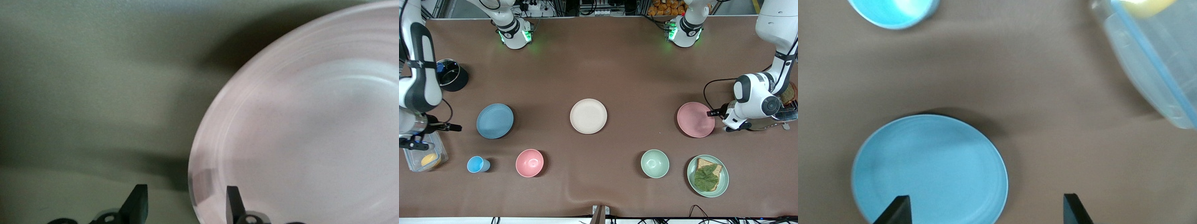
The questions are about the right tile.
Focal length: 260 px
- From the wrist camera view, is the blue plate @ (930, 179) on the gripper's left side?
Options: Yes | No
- Yes
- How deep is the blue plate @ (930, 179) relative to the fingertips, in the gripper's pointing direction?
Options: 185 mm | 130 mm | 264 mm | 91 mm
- 185 mm
